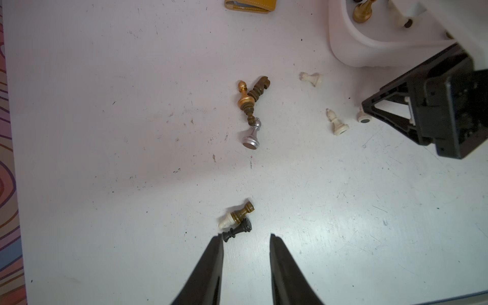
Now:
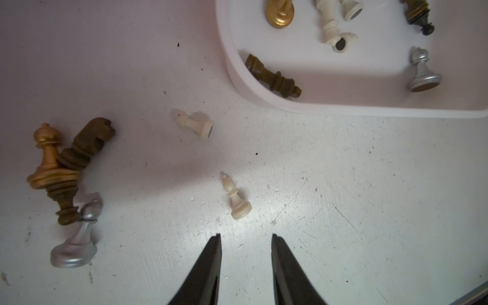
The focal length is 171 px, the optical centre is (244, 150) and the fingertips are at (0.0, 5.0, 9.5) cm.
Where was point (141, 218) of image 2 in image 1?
[279, 133]
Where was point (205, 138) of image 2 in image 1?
[318, 86]
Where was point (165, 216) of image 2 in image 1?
[291, 134]
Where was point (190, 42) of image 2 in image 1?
[308, 38]
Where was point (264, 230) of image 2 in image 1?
[356, 150]
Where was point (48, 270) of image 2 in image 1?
[232, 156]
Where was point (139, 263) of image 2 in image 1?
[275, 161]
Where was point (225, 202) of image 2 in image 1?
[328, 128]
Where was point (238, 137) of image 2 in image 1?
[336, 88]
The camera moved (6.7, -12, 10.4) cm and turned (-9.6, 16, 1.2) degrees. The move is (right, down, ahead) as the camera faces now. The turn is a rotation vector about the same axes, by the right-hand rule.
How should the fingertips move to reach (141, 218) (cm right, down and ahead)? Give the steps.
Match in image 1: (279, 133)
Lens distortion: small
Without the rotation = (279, 133) rotated by (9.6, -16, -1.2) degrees = (230, 103)
Disparity in y = 103 - 218 = -115 px
Pixels from centre = 103 - 150 = -47 px
Depth = (focal length * move down - pixels from centre * move ahead) / disparity = (171 * (-12) - (-47) * 10.4) / (-115) = (-2052 - (-488.8)) / (-115) = -1563.2 / (-115) = 13.6 cm
Right of the camera: about -8.2 cm
Down from the camera: about 5.1 cm
From the fingertips = (right, down, depth) - fingertips = (-8.2, 5.1, 13.6) - (0.0, 5.0, 9.5) = (-8.2, 0.1, 4.1) cm
Is that point where the fingertips would close? no
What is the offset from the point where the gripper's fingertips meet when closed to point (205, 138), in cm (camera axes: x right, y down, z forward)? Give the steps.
Match in image 1: (318, 86)
Lens distortion: small, but non-square pixels can throw off triangulation
Depth by eye: about 14.2 cm
Right of the camera = (x - centre x) * depth / focal length = (205 - 244) * 14.2 / 171 = -3.2 cm
Down from the camera = (y - centre y) * depth / focal length = (138 - 150) * 14.2 / 171 = -1.0 cm
From the fingertips = (right, down, depth) - fingertips = (-3.2, -1.0, 14.2) - (0.0, 5.0, 9.5) = (-3.2, -6.0, 4.7) cm
Is that point where the fingertips would close? no
